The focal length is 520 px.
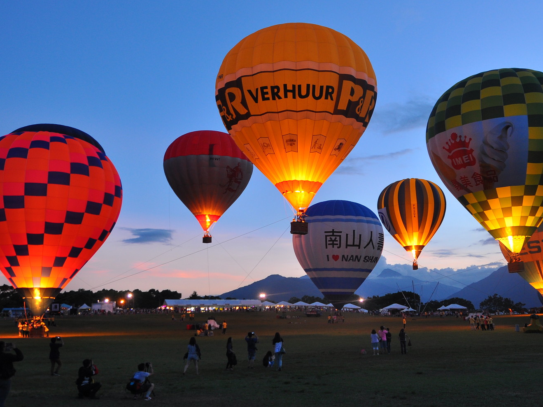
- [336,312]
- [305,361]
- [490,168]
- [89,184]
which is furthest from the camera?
[336,312]

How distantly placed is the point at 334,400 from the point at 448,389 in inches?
105

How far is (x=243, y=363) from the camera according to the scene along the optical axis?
1791 centimetres

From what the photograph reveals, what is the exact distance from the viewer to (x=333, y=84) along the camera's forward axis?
23627 mm

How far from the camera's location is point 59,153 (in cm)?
3029

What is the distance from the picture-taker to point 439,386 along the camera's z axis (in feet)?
38.7

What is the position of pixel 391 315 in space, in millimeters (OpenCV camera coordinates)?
(18418, 17115, 78441)

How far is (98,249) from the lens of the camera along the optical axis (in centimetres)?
3289

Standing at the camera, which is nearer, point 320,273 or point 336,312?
point 320,273

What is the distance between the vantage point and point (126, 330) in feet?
134

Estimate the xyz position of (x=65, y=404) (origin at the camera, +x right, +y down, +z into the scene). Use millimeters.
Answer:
(-4039, 3966, 10669)

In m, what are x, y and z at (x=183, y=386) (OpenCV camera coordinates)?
(-2.12, 4.44, 12.92)

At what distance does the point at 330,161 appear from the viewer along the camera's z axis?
25.2 metres

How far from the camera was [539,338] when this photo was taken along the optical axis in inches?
970

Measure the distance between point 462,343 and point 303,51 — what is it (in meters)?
15.2

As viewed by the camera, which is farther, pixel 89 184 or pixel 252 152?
pixel 89 184

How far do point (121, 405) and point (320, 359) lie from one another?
9515mm

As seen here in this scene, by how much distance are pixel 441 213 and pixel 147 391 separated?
37.6m

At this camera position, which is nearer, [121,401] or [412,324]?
[121,401]

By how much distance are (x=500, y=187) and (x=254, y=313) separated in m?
55.1

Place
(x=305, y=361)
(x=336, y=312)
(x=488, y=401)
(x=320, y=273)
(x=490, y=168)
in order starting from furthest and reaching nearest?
(x=336, y=312) → (x=320, y=273) → (x=490, y=168) → (x=305, y=361) → (x=488, y=401)

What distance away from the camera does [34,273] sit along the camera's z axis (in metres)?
29.5

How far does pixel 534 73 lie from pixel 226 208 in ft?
83.5
